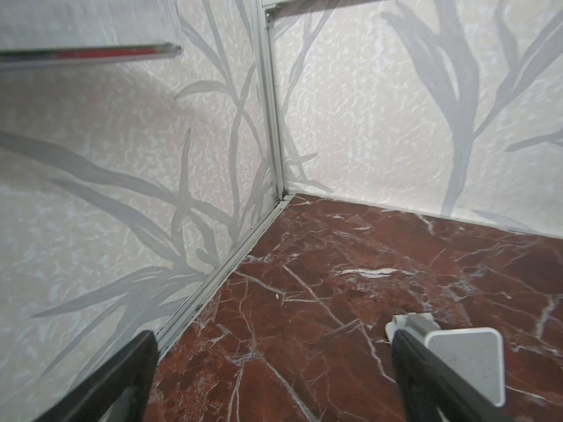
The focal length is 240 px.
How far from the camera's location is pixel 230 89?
461mm

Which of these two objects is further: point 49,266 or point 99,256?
point 99,256

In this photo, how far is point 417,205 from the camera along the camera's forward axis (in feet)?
1.76

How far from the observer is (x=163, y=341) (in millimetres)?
336

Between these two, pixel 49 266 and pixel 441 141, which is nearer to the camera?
pixel 49 266

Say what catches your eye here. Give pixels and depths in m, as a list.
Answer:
- white phone stand (464, 361): 0.214 m

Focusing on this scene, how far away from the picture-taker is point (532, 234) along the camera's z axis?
428 mm

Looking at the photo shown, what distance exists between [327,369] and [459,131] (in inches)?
17.31

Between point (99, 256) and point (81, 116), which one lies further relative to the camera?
point (99, 256)

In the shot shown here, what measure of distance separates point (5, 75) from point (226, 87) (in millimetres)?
300

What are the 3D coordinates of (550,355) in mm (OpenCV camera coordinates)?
(307, 154, 281)

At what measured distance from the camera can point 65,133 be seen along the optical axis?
0.25 meters

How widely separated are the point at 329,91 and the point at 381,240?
0.31 metres

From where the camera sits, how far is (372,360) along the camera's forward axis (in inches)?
11.51

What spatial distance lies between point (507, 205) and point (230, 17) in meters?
0.61

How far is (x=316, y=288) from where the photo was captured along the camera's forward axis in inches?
15.08

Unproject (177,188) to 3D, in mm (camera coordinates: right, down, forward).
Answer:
(-176, -36, 394)

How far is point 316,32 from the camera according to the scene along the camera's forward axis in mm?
463
